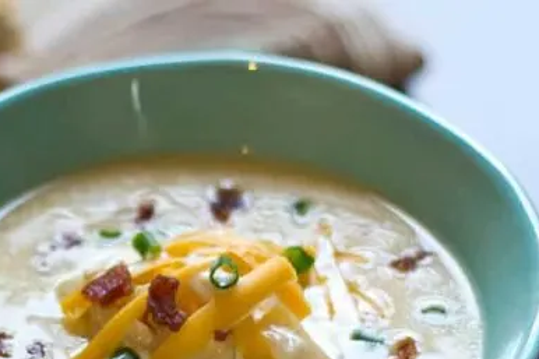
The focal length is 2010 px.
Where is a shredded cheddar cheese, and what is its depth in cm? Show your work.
Location: (197, 303)
Edge pixels: (71, 331), (312, 250)
Apparent size = sqrt((312 - 71)^2 + (331 - 250)^2) = 254 px
Real size: about 5.4 cm
Distance from the camera = focal length * real size / apparent size = 2010 * 5.4 / 254 = 42.7 cm
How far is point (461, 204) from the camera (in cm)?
46.3
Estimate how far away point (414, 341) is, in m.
0.45
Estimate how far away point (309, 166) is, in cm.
49.9
